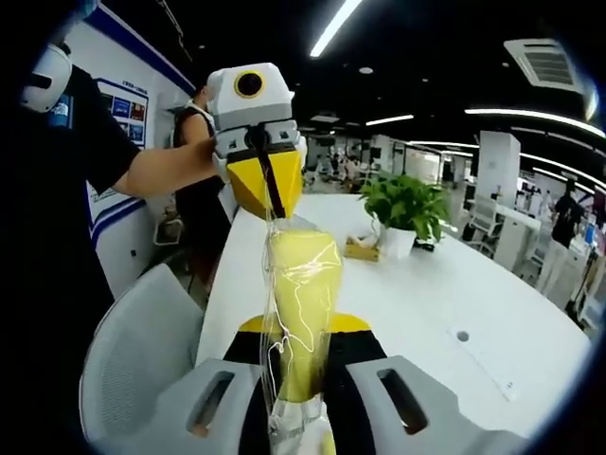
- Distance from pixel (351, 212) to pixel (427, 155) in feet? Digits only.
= 16.0
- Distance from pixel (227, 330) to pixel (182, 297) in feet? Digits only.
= 0.4
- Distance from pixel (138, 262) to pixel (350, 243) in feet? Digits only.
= 6.7
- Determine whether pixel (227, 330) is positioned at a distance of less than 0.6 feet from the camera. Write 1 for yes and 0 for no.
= 0
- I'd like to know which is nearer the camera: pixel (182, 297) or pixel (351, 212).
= pixel (182, 297)
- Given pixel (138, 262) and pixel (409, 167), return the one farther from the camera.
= pixel (409, 167)
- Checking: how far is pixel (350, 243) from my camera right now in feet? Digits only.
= 2.4
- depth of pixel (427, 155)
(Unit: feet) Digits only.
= 15.1
